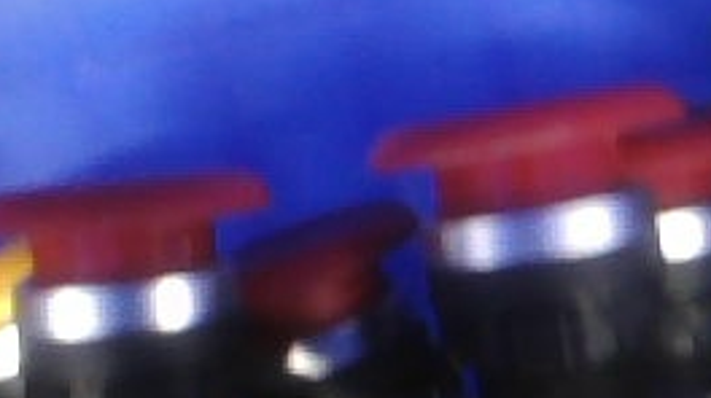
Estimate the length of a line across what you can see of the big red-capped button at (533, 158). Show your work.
True size ≈ 1.2 cm
Opposite edges: (523, 105), (543, 205)
Size in pixels = √((543 - 523)² + (205 - 105)²) = 102 px
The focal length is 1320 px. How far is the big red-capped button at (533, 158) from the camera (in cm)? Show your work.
Depth = focal length · true size / size in pixels = 1320 · 1.2 / 102 = 15.5 cm
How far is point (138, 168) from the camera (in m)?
0.210
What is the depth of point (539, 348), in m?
0.158
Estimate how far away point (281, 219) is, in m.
0.210
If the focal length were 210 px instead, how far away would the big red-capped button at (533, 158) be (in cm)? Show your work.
Depth = focal length · true size / size in pixels = 210 · 1.2 / 102 = 2.5 cm
